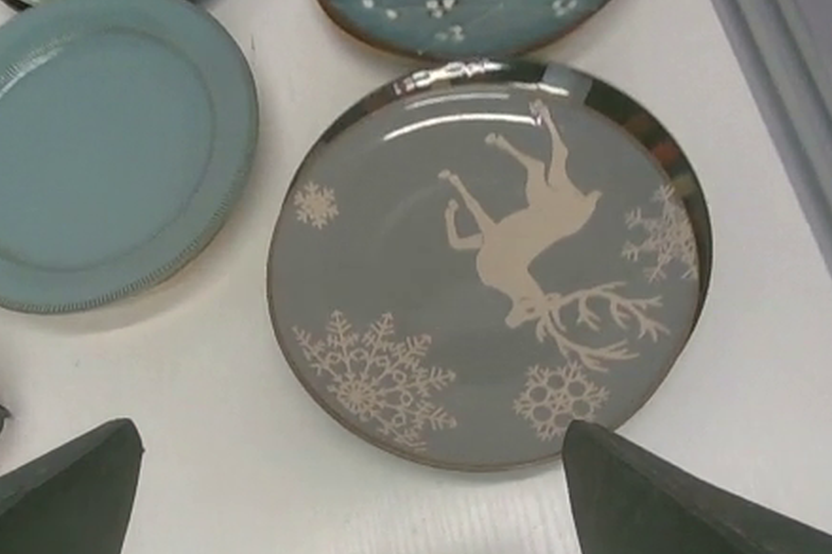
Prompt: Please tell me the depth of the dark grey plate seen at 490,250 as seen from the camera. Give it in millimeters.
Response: 394 millimeters

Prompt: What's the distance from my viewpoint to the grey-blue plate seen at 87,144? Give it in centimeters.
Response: 45.9 centimeters

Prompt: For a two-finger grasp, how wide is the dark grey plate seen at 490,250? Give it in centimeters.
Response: 21.8 centimeters

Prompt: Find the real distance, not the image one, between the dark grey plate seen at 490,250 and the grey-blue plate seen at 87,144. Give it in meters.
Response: 0.259 meters

